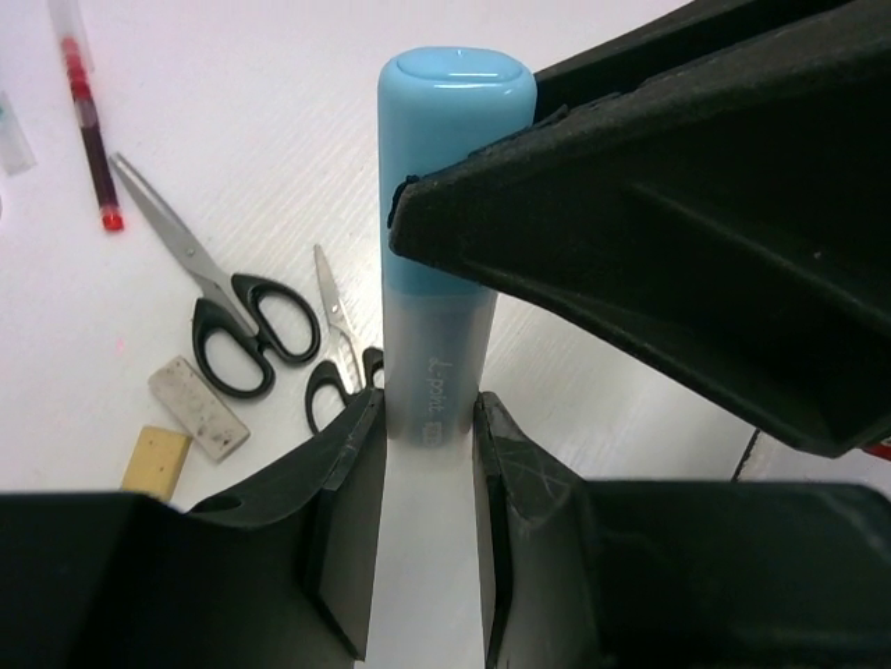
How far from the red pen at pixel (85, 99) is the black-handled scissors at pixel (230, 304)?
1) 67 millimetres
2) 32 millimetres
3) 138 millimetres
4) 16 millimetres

3

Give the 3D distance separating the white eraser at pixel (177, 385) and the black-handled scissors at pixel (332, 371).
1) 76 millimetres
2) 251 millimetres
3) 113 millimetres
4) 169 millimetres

1

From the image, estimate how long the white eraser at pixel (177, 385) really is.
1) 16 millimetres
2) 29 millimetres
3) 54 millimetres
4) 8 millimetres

3

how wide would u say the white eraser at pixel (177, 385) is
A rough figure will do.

20 millimetres.

